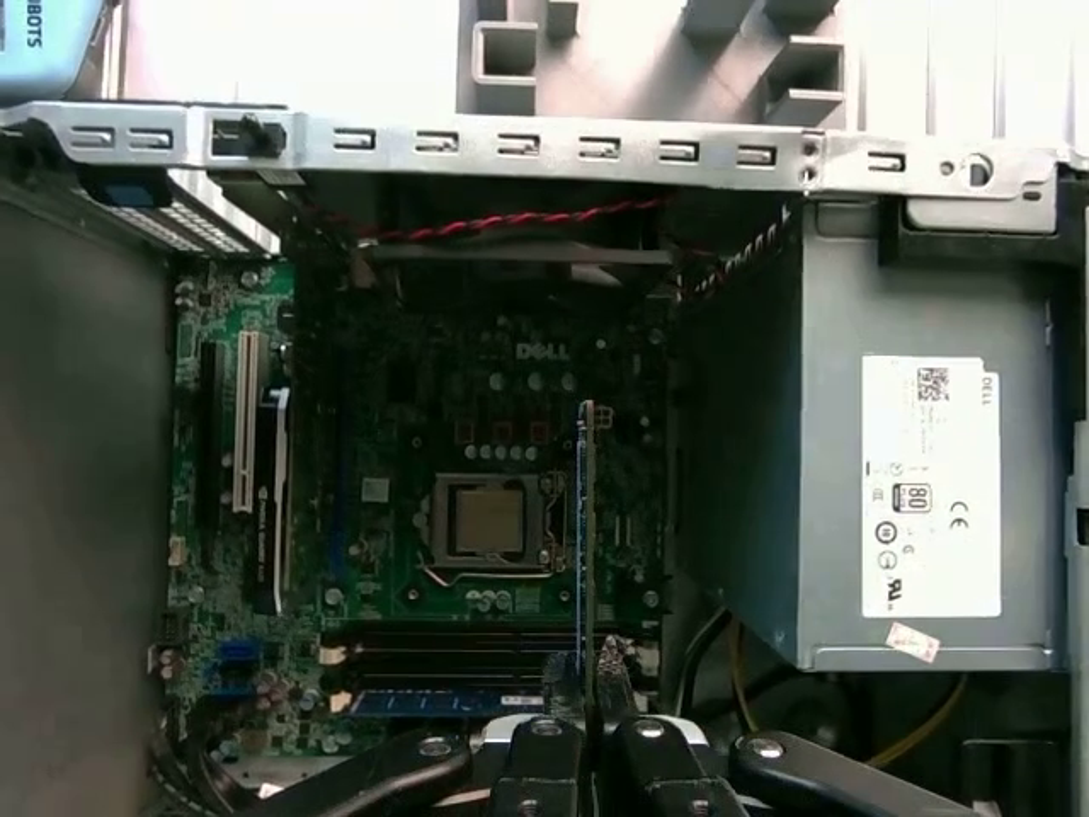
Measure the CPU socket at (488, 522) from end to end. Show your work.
Actual size ≈ 5.5 cm
Edge pixels: (431, 522), (543, 522)
Size in pixels = 543 - 431 = 112 px
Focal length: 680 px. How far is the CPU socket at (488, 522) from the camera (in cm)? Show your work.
Depth = focal length * actual size / size in pixels = 680 * 5.5 / 112 = 33.4 cm
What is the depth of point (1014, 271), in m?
0.202
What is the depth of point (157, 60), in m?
0.349
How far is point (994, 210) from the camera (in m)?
0.191
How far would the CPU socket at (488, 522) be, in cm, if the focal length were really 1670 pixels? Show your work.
Depth = focal length * actual size / size in pixels = 1670 * 5.5 / 112 = 82.0 cm
